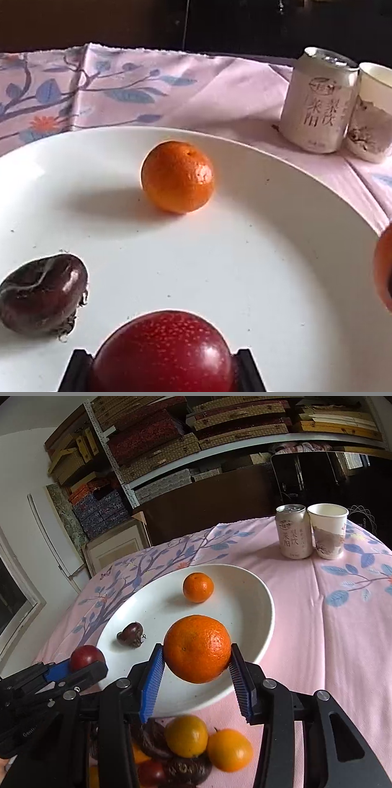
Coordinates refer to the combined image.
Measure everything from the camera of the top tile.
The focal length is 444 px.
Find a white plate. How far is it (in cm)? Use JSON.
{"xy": [310, 285], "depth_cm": 25.2}
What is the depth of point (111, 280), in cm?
23.6
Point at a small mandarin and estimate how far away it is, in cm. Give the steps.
Position in the image: (175, 176)
Opposite edges: (150, 150), (205, 205)
Span in the image = √((205 - 150)² + (205 - 150)²) = 78 px
Physical span ≈ 4.8 cm
Distance from the camera = focal length · physical span / span in the image = 444 · 4.8 / 78 = 27.3 cm
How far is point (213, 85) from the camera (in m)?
0.476
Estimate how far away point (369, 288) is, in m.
0.234
